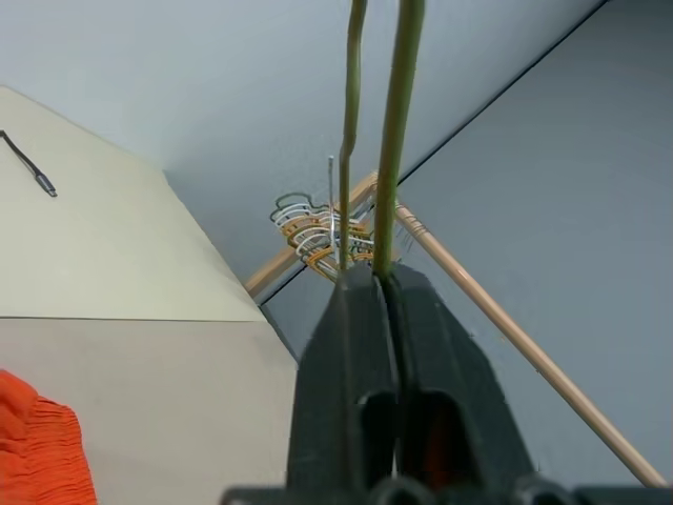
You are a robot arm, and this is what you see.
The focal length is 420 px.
[request] How far is pixel (48,126) away from pixel (419,283) (cm)?
[reply] 64.5
[request] Pixel (64,71) or pixel (162,95), farther from camera?
[reply] pixel (162,95)
[request] Which object lies further away from the lens, pixel (18,93) or pixel (164,422)?
[reply] pixel (18,93)
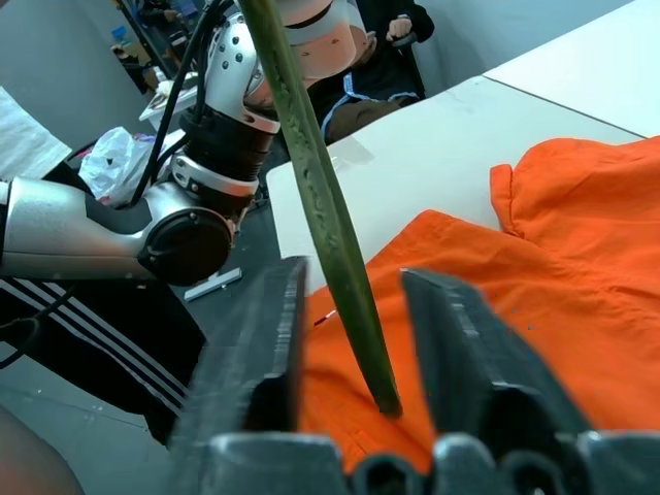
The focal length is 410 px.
[request] How far is pixel (230,91) away from pixel (58,281) (cm)?
[reply] 17.6
[request] Pixel (58,281) or pixel (490,390), farther from camera?
[reply] pixel (58,281)
[request] Which object lies further away from the lens, pixel (230,91) or pixel (442,255)?
[reply] pixel (442,255)
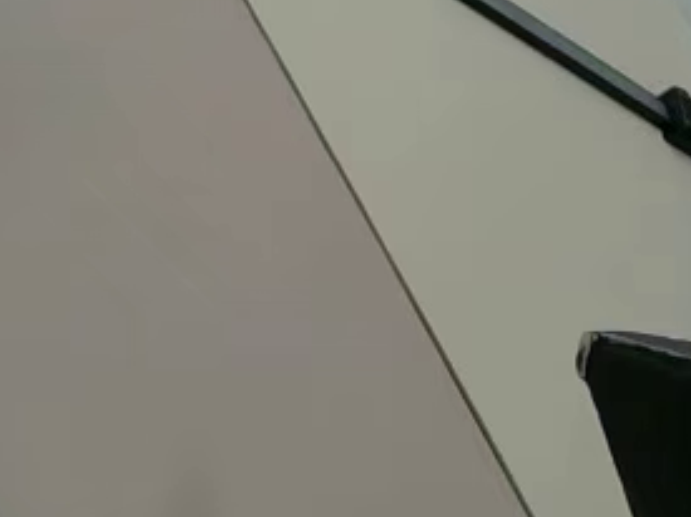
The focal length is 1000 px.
[request] How far is pixel (644,71) away from pixel (342,146) (cm)?
[reply] 26.7
[request] Pixel (222,468) or pixel (315,81), farther from camera?
[reply] pixel (315,81)
[request] Which object lies further away from the lens, pixel (342,146) or pixel (644,71)?
[reply] pixel (644,71)
